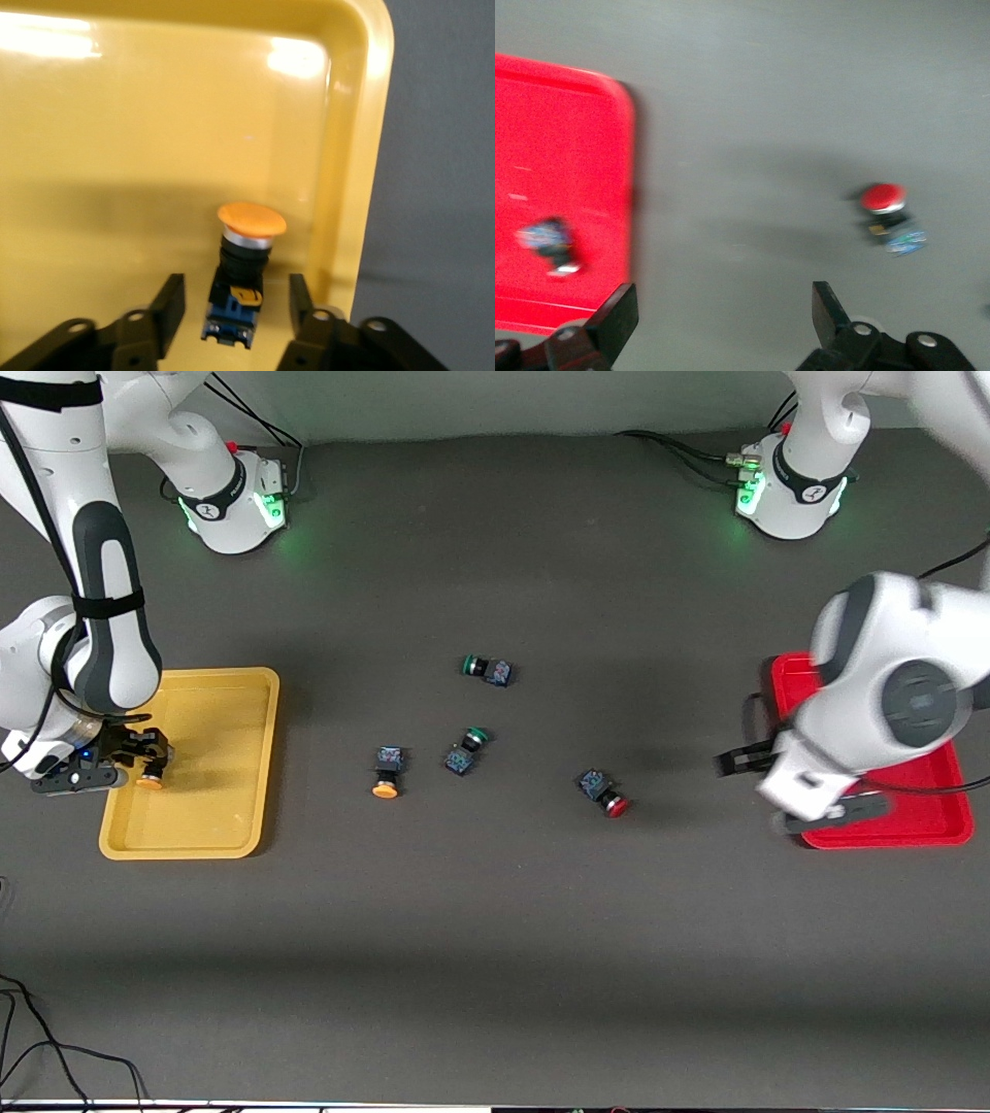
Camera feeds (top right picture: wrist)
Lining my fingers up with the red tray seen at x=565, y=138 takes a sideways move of 0.186 meters left.
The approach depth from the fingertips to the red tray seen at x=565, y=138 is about 0.170 meters.
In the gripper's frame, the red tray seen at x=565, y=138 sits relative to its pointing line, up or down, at 0.102 meters up.
